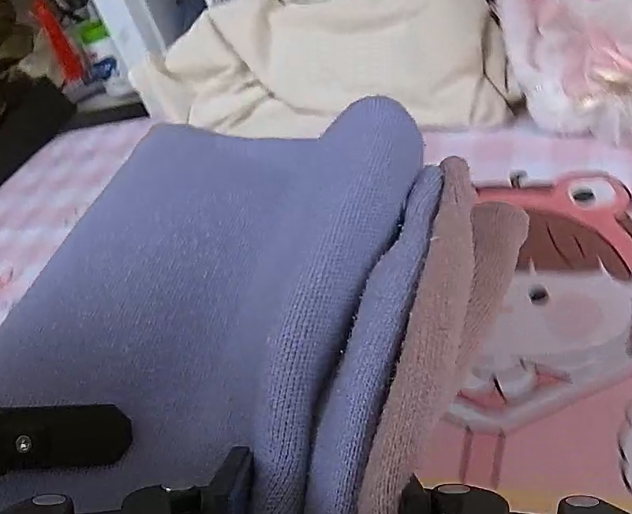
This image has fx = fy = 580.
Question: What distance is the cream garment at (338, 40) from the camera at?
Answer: It's 45.6 centimeters away.

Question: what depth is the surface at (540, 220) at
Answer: Roughly 32.2 centimeters.

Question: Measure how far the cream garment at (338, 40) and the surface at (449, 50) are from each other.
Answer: Around 9.4 centimeters.

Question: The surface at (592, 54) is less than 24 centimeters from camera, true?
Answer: nope

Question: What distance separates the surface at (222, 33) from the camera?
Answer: The surface at (222, 33) sits about 48.8 centimeters away.

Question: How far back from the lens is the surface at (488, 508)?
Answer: Close to 8.4 centimeters.

